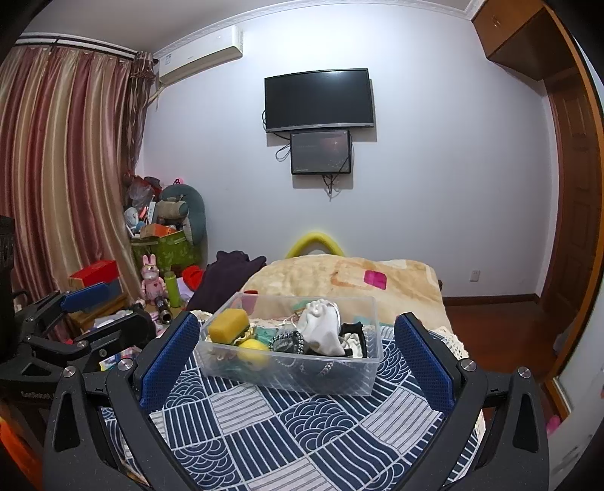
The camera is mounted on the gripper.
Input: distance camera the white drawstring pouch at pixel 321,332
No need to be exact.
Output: 0.3 m.
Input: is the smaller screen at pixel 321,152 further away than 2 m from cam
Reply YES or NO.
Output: NO
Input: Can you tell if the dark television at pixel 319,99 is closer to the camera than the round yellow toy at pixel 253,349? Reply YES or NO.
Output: NO
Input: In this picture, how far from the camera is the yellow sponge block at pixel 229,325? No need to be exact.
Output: The camera is 0.3 m from the yellow sponge block at pixel 229,325.
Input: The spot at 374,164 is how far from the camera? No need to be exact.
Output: Close to 1.4 m.
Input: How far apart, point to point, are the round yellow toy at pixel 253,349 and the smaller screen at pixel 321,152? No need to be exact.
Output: Around 1.4 m.
